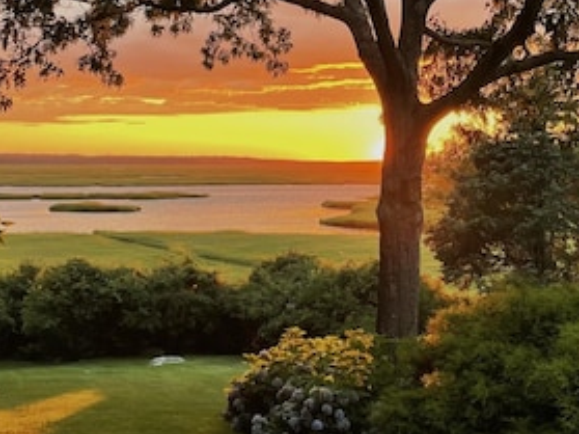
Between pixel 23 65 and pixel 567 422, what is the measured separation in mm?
12445

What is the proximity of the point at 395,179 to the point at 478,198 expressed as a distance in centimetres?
1741

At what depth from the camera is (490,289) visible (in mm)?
8625

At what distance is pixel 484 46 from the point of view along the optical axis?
1567cm

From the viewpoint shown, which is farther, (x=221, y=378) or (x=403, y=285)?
(x=221, y=378)

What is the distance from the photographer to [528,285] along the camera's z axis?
8.21 m

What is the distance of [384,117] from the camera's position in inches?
559

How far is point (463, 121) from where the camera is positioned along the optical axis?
68.7 feet

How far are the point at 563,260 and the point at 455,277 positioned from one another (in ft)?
13.5

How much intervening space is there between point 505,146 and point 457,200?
9.27 feet

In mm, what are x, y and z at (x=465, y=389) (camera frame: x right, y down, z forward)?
(1659, 1605, 7760)

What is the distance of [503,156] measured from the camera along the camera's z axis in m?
29.5

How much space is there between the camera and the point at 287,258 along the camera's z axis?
23.7 meters

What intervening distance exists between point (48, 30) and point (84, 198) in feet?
162

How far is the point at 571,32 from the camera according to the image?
14.1 meters

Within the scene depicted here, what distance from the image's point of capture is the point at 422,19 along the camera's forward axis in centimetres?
1406

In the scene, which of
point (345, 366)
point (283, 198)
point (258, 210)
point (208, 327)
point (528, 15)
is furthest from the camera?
point (283, 198)

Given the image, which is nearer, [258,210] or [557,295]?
[557,295]

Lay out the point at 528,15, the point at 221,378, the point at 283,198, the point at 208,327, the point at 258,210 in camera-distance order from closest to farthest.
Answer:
the point at 528,15 → the point at 221,378 → the point at 208,327 → the point at 258,210 → the point at 283,198

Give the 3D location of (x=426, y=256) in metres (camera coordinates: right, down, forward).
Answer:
(8.49, 2.40, 50.86)

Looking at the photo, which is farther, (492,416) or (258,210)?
(258,210)

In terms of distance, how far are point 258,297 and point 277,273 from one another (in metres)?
1.24

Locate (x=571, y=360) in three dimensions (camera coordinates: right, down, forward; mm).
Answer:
(2322, 1175, 6715)
